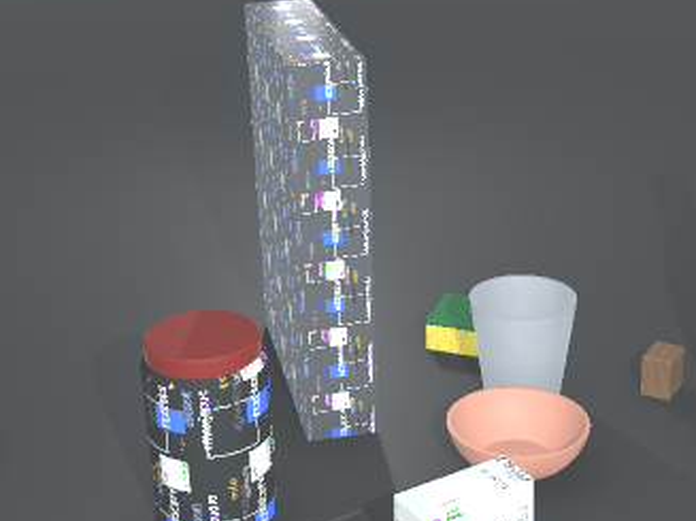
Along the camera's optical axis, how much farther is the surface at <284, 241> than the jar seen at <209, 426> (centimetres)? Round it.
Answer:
about 16 centimeters
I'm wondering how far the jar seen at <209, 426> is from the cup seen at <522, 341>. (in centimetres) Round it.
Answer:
about 27 centimeters
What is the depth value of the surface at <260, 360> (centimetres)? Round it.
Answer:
about 88 centimeters
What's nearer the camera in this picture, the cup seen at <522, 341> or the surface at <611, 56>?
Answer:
the cup seen at <522, 341>
